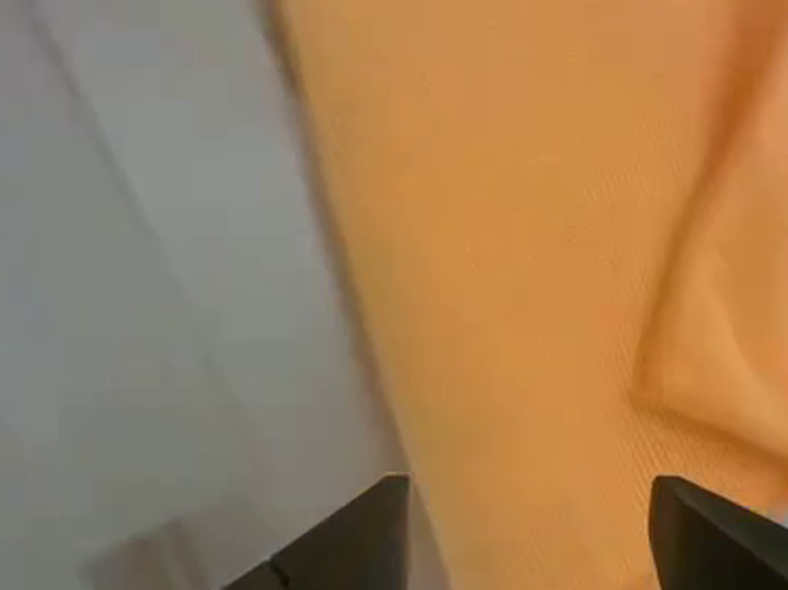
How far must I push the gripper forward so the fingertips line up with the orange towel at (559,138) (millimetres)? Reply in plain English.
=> 106 mm along the approach axis.
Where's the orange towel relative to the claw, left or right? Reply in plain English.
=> Right for the orange towel.
